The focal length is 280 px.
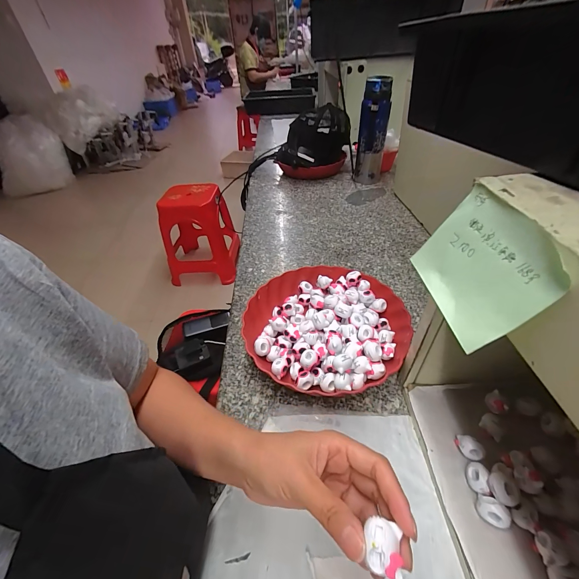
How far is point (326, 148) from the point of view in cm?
107.1

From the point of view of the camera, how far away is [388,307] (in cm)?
45.6

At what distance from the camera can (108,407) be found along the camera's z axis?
199 millimetres

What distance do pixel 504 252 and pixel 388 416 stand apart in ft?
0.835

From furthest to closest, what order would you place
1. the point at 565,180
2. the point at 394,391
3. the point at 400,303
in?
the point at 400,303 → the point at 394,391 → the point at 565,180

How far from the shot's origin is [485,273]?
180 mm

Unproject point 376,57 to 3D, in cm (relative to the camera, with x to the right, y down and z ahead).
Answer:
(32.0, -85.5, 103.8)

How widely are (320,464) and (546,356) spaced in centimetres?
15.4

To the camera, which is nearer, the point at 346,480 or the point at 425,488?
the point at 346,480

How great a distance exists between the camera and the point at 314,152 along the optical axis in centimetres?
111.0

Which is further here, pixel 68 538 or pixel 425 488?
pixel 425 488

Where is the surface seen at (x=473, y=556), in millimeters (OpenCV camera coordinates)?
(161, 234, 247)

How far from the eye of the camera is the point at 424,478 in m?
0.301

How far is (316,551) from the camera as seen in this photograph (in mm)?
263

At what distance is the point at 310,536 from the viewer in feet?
0.889

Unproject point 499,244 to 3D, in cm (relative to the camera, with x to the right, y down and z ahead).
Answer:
(13.0, -2.8, 17.5)

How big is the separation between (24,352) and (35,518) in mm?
87

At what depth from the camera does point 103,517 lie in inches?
6.14

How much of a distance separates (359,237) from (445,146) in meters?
0.498

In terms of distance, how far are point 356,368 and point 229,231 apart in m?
1.885

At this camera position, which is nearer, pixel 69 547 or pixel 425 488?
pixel 69 547

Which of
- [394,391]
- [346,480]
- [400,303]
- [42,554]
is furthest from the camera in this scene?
[400,303]

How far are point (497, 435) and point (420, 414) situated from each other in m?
0.076
